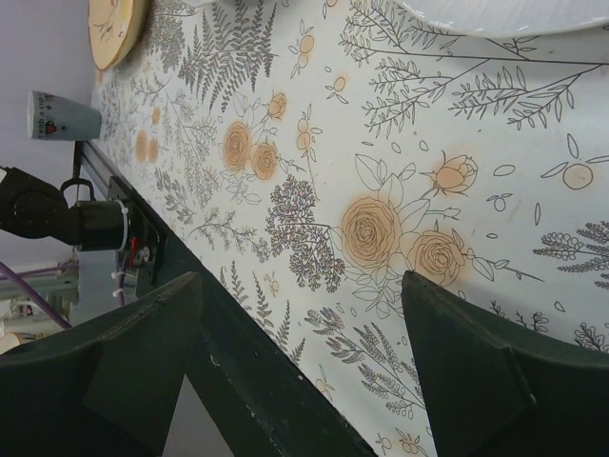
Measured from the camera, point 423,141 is 17.9 centimetres away.
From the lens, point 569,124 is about 13.6 centimetres away.
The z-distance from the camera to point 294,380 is 25.4 centimetres.
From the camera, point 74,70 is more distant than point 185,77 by 26.0 centimetres.
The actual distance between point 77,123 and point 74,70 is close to 13.5 centimetres.
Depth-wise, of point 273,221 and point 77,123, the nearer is point 273,221.
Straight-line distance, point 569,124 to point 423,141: 5.9 centimetres.
